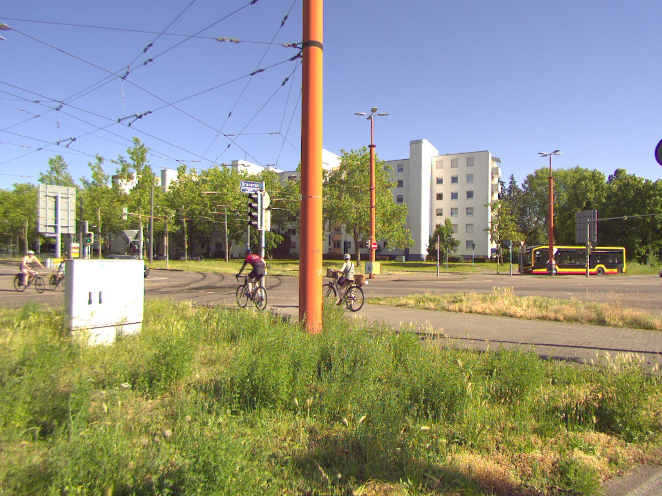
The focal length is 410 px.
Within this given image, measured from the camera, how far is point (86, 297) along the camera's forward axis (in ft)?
22.0

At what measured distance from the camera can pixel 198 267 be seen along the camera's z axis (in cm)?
4066

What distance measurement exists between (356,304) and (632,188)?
63284 mm

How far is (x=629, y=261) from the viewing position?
190 ft

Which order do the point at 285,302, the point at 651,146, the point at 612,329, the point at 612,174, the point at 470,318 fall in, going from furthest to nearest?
the point at 612,174, the point at 285,302, the point at 470,318, the point at 612,329, the point at 651,146

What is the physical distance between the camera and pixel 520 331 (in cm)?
817

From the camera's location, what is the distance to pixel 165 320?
7.59 meters

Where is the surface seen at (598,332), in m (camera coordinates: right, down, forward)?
(5.41, 1.63, 8.18)

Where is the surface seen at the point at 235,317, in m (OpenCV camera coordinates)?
(-1.81, 1.28, 7.77)

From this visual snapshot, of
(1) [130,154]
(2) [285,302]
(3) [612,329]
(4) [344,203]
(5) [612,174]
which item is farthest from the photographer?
(5) [612,174]

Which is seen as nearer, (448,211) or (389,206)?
(389,206)

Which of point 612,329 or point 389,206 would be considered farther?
point 389,206

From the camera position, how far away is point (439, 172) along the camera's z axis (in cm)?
7304

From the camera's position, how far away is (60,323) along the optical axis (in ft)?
21.5

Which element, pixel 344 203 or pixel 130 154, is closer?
pixel 130 154

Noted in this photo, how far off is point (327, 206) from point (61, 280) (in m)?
48.2

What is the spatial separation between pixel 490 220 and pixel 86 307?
59.2m

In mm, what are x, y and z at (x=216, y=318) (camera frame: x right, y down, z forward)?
(-2219, 1314, 7895)

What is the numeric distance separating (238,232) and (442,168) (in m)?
38.4

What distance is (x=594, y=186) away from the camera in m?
75.1

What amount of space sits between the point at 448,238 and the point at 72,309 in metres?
56.8

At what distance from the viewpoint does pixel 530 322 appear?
9160mm

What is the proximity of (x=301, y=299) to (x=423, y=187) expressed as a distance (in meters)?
66.3
